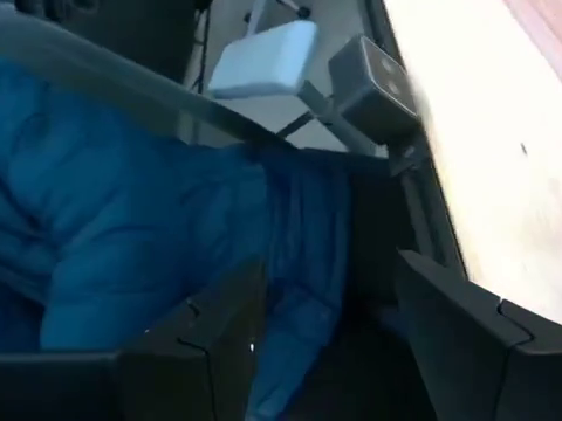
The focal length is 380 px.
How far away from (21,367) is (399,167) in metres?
0.212

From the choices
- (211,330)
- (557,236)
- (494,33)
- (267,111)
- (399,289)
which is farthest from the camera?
(267,111)

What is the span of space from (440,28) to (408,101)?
0.071 metres

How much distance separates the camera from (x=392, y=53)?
0.265 metres

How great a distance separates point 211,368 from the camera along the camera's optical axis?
0.197ft

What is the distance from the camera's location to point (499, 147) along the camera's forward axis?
0.608ft

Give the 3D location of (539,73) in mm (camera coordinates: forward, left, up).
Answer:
(182, -130, 69)

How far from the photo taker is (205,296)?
0.079 m

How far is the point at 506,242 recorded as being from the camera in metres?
0.169

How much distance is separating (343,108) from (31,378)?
0.623 feet

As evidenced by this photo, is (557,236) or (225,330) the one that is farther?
(557,236)

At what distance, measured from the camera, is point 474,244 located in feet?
0.590

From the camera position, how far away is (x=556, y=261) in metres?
0.152

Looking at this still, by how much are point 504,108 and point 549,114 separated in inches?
0.89

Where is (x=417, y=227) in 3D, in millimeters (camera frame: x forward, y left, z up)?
(206, -75, -9)

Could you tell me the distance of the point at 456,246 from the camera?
0.186 meters

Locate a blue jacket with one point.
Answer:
(105,234)

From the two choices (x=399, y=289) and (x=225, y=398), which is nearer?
(x=225, y=398)
